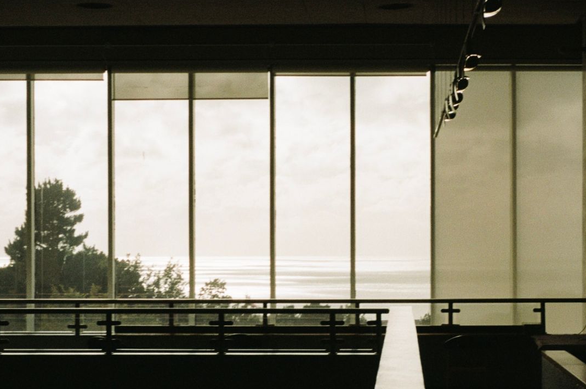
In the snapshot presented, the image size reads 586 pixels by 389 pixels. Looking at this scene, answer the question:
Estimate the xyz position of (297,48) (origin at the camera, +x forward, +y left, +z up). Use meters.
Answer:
(13.82, -0.08, 2.18)

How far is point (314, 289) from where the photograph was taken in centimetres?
1409

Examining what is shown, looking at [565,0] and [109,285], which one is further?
[109,285]

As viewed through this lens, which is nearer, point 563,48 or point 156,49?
point 563,48

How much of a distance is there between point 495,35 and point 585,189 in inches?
112

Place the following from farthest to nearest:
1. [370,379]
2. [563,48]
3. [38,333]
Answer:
[38,333] > [563,48] > [370,379]

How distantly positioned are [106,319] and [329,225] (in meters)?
3.93

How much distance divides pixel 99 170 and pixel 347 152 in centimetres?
386

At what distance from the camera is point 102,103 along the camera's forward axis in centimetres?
1450

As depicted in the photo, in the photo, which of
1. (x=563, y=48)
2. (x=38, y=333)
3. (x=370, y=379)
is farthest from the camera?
(x=38, y=333)

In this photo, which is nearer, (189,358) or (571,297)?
(189,358)

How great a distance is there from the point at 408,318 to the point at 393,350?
103 inches

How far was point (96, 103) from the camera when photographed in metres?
14.5

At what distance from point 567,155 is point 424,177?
7.13 feet

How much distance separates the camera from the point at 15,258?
47.9ft

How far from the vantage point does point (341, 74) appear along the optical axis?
14090 mm

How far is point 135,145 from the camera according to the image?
14.5 meters

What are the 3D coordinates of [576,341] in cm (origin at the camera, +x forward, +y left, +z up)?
(977, -315, -163)

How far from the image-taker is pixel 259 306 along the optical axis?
13.8 m

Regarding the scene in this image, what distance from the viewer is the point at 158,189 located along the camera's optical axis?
14.5 m

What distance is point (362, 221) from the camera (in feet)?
45.9

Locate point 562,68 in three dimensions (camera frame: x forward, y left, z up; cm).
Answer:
(1338, -403, 189)

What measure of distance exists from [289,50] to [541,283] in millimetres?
5159
